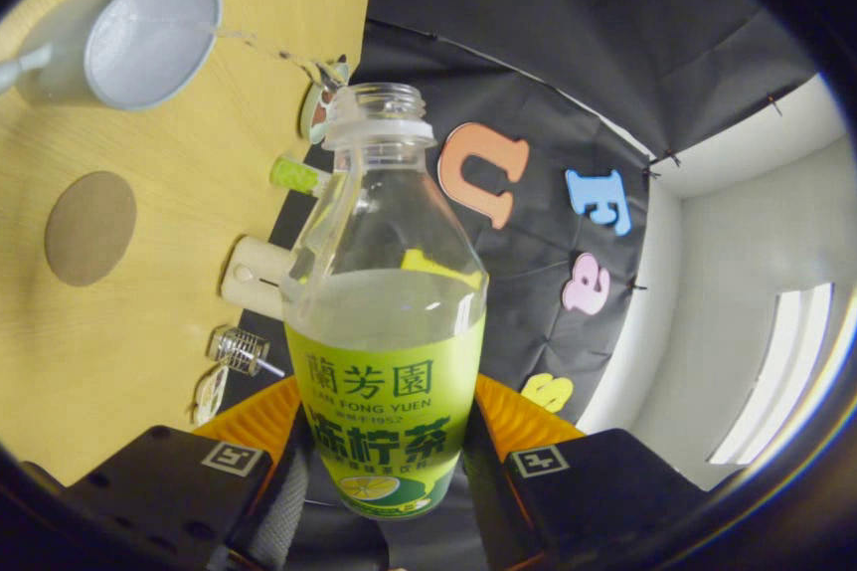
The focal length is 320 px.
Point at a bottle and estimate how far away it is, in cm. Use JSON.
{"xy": [382, 287], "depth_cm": 7.9}
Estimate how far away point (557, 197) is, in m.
0.98
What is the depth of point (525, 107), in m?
0.95
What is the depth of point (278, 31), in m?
0.36
